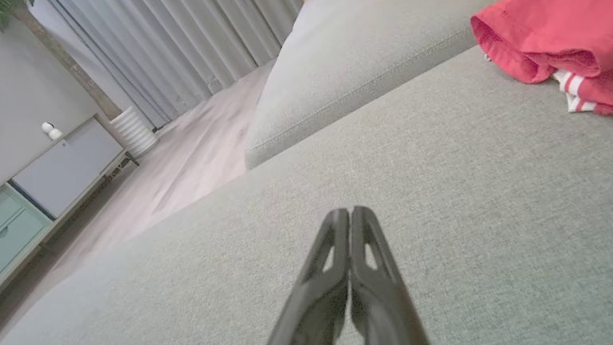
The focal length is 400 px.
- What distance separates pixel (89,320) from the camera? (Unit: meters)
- 0.403m
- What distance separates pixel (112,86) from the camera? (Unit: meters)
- 4.009m
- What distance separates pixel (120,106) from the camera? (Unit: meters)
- 3.968m
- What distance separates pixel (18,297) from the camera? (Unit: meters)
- 2.175m
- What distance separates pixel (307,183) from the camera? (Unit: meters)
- 0.353m
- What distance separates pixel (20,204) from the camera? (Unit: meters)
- 2.264m
